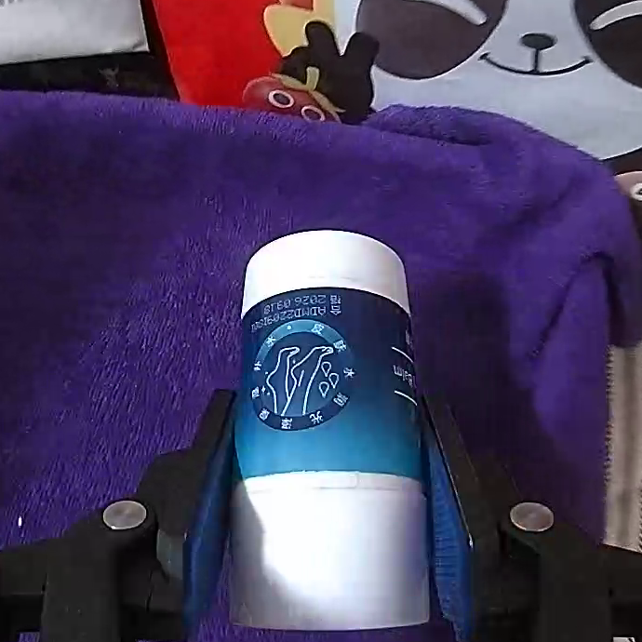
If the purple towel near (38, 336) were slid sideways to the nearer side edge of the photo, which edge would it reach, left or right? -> left
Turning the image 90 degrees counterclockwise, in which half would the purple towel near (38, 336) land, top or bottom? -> bottom
